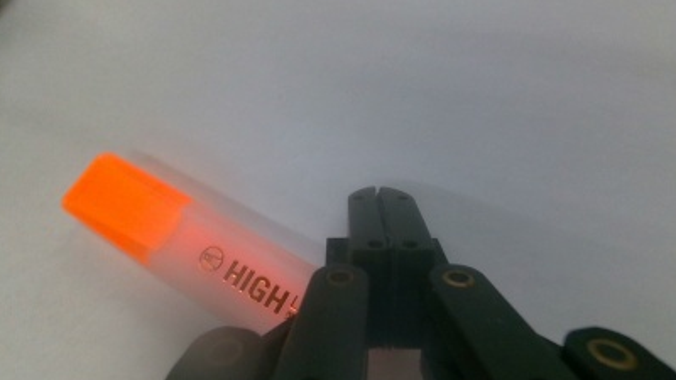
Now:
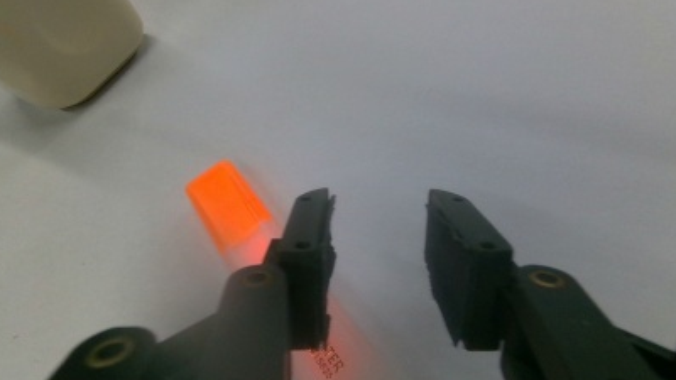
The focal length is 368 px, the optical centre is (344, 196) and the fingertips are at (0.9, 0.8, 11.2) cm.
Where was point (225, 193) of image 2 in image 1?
[121, 189]
